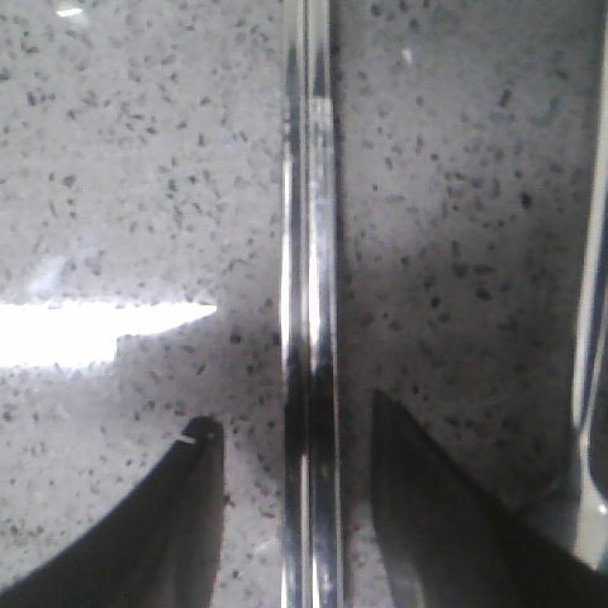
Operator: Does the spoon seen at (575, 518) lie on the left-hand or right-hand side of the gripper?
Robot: right
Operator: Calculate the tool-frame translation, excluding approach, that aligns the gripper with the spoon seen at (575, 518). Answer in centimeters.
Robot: right 5.9, down 2.3
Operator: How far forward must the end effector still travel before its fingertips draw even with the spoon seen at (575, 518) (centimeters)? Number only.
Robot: 1.2
